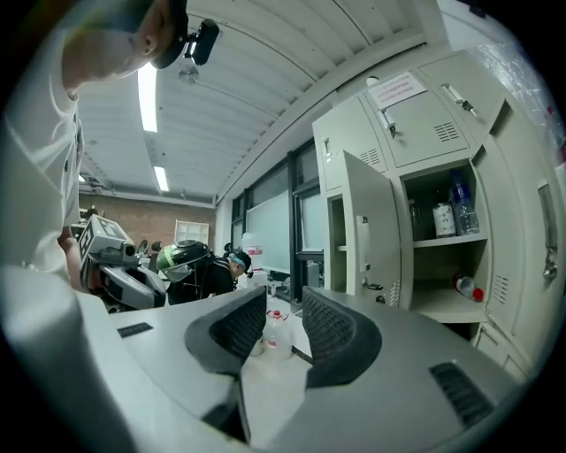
[INFO] distance between the point at 274,151 and the point at 283,174 (mm): 420
[INFO] Euclidean distance the point at 240,143 to the point at 350,262 (mm): 2551
[INFO] the point at 274,151 z distance from camera (mm): 2022
[INFO] the point at 240,143 camera depth (mm): 2102
[INFO] sensor-to-point at 283,174 distance (mm): 2264
[INFO] camera proximity the point at 350,262 vs the point at 399,276: point at 350,262
